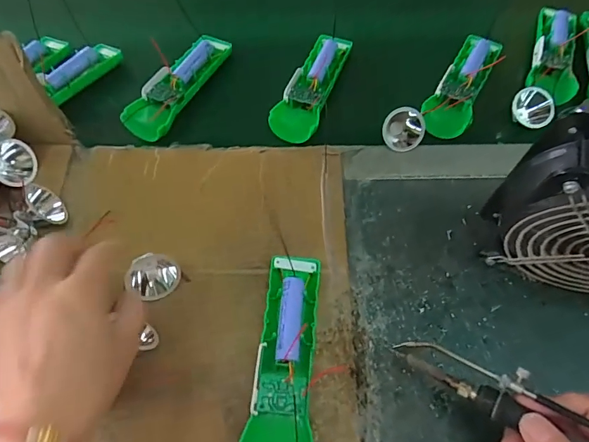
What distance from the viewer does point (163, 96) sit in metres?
0.434

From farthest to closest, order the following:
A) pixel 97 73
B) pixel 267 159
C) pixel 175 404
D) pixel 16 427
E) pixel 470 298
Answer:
pixel 97 73 → pixel 267 159 → pixel 470 298 → pixel 175 404 → pixel 16 427

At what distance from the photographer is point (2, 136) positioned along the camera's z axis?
37.0 centimetres

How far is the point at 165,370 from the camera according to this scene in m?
0.329

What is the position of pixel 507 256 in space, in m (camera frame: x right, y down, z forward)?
(0.178, 0.030, 0.347)

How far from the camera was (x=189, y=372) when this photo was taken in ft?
1.085

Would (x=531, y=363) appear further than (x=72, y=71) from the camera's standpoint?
No

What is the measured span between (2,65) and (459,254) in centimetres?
41.5

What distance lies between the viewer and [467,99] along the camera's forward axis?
0.415 m

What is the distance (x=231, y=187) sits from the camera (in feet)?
1.314

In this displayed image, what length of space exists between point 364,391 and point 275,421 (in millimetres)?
77

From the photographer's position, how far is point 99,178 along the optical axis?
402mm

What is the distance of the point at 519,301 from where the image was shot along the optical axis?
0.359 metres

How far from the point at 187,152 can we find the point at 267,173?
8.6 centimetres

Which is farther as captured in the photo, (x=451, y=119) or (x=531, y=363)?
(x=451, y=119)

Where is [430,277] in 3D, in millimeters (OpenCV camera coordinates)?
(121, 50, 370)

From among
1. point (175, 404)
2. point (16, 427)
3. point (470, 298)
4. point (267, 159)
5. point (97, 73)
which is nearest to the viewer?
point (16, 427)

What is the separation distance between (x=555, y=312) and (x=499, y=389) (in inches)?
4.67

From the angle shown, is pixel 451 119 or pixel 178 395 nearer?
pixel 178 395

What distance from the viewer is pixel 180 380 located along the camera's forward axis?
0.327m

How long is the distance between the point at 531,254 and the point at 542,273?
33 mm

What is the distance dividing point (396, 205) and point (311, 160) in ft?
0.306

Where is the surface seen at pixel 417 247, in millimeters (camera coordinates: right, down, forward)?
(112, 25, 381)
